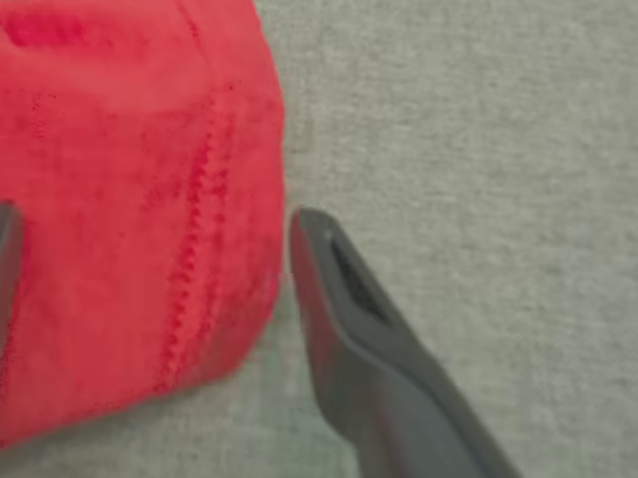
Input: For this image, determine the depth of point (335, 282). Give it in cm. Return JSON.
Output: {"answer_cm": 9.3}
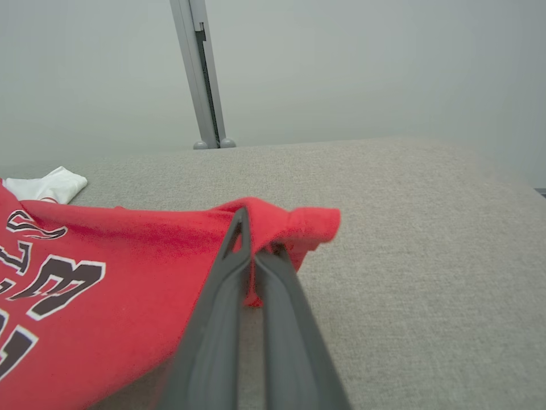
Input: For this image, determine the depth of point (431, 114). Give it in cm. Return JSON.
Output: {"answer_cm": 63.6}
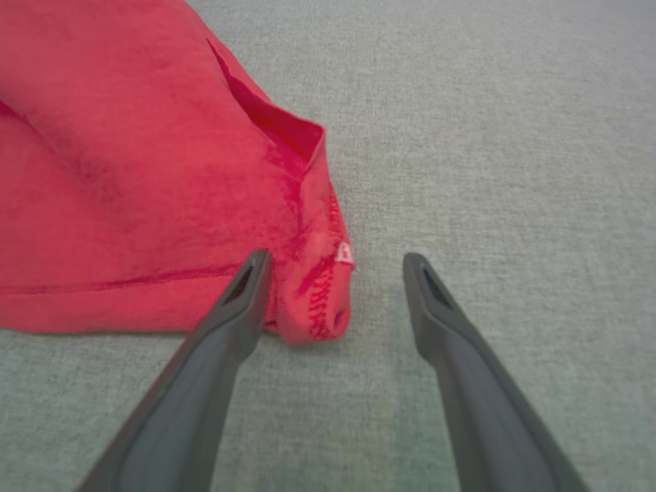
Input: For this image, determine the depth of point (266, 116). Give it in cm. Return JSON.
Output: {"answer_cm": 12.3}
